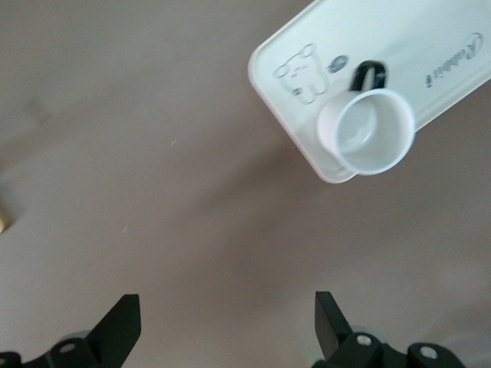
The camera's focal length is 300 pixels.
(1) From the wrist camera's view, which side of the cup faces toward the gripper: left or right?
Solution: left
(2) A puck slides from the black handle horizontally toward the right border of the image. Will it go over the image's central vertical line?
Solution: no
